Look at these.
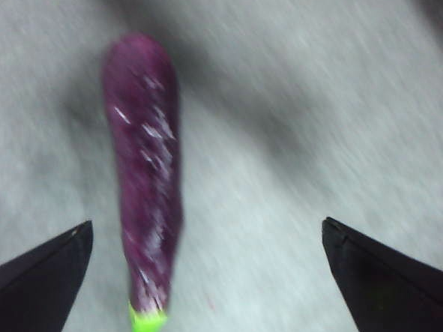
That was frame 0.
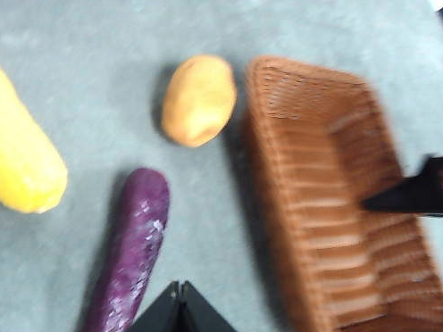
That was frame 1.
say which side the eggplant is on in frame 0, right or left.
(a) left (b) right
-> (a)
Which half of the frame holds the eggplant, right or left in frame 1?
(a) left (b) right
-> (a)
